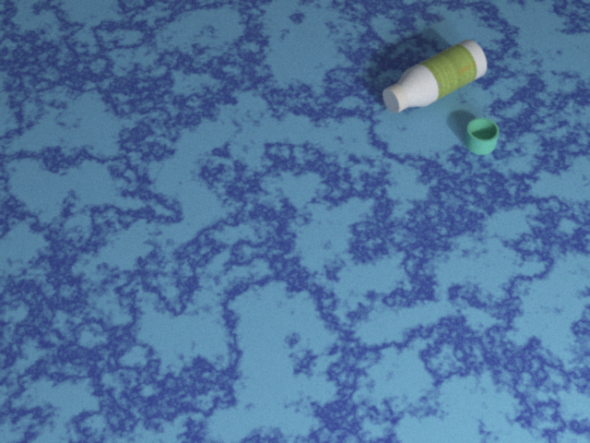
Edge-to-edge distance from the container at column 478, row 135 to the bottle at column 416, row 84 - 2 inches
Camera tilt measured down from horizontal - 54 deg
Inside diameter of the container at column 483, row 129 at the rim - 1 inch
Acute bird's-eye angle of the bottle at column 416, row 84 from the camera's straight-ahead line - 56 deg
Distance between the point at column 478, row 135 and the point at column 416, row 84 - 4 inches
